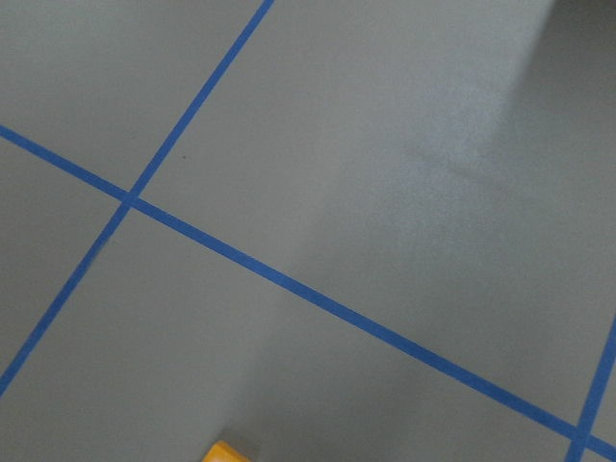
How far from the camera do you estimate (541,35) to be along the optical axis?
0.419m

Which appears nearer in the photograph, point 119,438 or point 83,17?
point 119,438

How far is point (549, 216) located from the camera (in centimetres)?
36.6

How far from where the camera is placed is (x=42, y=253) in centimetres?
38.0

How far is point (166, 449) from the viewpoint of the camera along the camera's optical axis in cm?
32.9

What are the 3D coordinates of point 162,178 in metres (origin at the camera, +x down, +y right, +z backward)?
(-0.045, -0.131, -0.396)

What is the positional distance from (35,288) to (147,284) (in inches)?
3.78

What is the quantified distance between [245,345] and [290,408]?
5.8 cm

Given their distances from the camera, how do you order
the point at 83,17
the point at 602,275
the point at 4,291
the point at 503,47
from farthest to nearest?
1. the point at 83,17
2. the point at 503,47
3. the point at 4,291
4. the point at 602,275

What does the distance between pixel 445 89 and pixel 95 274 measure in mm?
347

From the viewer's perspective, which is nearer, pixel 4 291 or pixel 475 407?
pixel 475 407

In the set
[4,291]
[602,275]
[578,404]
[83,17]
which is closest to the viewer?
[578,404]

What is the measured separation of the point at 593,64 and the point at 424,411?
1.128 ft

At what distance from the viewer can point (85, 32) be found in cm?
44.8

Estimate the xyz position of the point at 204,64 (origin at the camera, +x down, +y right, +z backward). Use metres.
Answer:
(-0.160, -0.101, -0.429)

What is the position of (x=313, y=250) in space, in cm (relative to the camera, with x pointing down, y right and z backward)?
(1.8, 0.3, -36.8)

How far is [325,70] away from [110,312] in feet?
0.940

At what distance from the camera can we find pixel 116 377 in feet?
1.135

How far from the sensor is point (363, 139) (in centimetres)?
39.6

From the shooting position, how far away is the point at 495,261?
0.358 meters

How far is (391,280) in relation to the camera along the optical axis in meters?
0.357

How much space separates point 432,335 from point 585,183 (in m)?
0.185

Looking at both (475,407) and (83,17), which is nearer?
(475,407)
